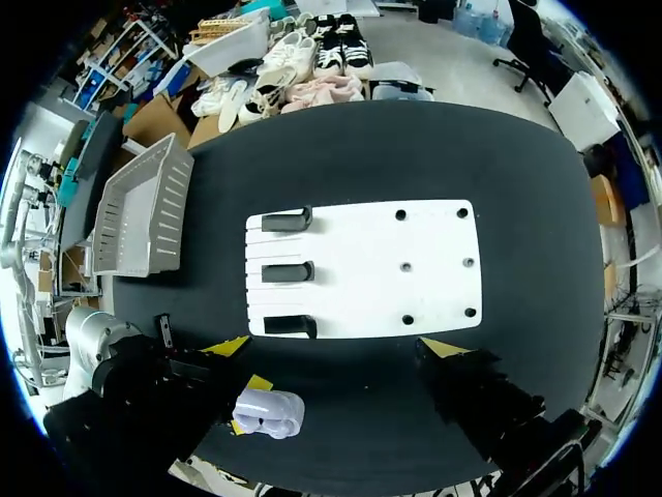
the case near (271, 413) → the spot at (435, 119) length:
39.4 centimetres
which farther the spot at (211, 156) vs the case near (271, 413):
The spot at (211, 156)
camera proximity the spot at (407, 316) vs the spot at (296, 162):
The spot at (407, 316)
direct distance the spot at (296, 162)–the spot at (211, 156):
17.9 centimetres
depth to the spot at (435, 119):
25.9 centimetres
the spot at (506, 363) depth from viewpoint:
21.3 centimetres
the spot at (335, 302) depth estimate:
25.2 centimetres
